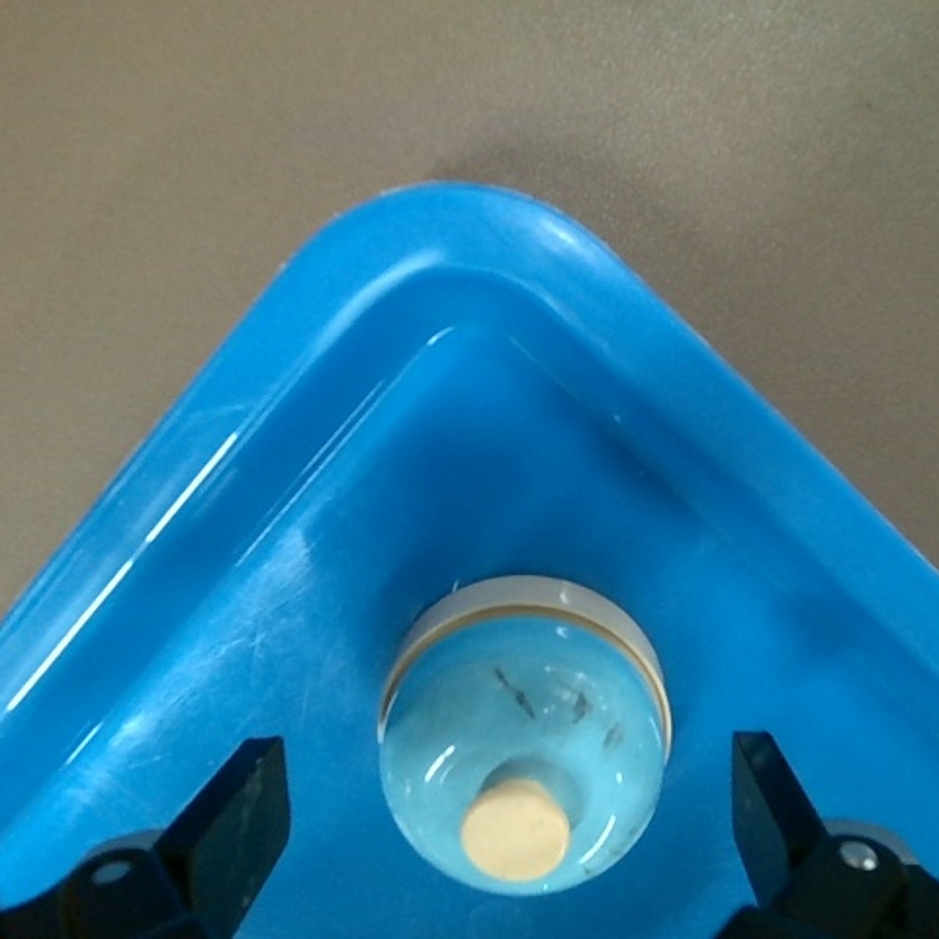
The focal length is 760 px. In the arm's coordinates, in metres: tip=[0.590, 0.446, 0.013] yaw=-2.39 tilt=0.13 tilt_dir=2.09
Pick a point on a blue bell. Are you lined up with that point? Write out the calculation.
Blue bell: pixel (527, 734)
Going straight down, the gripper lands at: (508, 748)
Offset right in the image: about 0.006 m
Offset up in the image: about 0.016 m
Image right, in the arm's axes = (cos(yaw), sin(yaw)) = (cos(-2.39), sin(-2.39)) = (-0.731, -0.683)
Image up, in the arm's axes = (-sin(yaw), cos(yaw)) = (0.683, -0.731)
Move = offset right * image right + offset up * image up = 0.006 * (-0.731, -0.683) + 0.016 * (0.683, -0.731) = (0.007, -0.016) m
New position = tip + move = (0.590, 0.446) + (0.007, -0.016) = (0.597, 0.430) m
Length of the move = sqrt(0.007^2 + (-0.016)^2) = 0.017 m
Lined up (within 0.02 m)? 0.017 < 0.02, so yes
